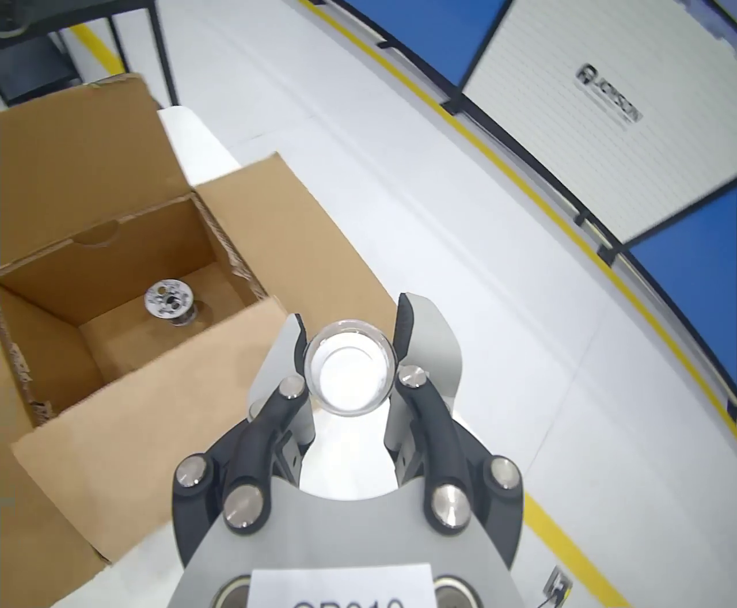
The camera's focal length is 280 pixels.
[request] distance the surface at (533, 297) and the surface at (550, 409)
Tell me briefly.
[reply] Roughly 1.8 feet.
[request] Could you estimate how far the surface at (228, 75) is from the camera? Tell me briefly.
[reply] Maybe 4.8 feet.
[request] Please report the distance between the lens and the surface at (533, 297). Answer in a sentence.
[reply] It's roughly 4.7 feet from the lens.
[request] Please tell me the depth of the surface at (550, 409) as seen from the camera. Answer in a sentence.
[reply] It's about 4.0 feet away.
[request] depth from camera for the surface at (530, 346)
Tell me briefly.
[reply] Depth: 4.3 feet.
